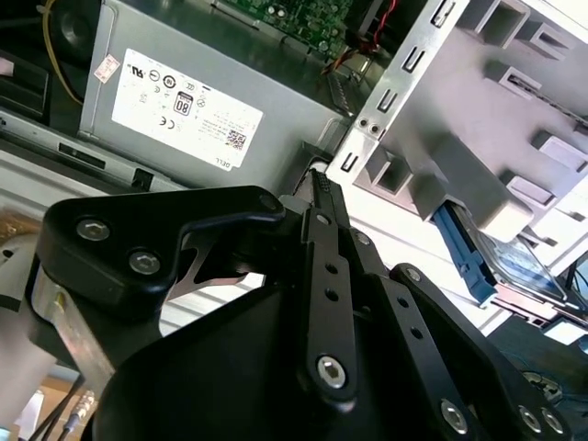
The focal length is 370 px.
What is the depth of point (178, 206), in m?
0.10
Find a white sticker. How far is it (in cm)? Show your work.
Location: (162, 103)
Opposite edges: (119, 83), (249, 144)
Size in pixels = √((249 - 119)² + (144 - 83)²) = 144 px
True size ≈ 7.7 cm
Depth = focal length × true size / size in pixels = 370 × 7.7 / 144 = 19.8 cm
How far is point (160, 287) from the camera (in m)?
0.07
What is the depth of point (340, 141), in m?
0.21
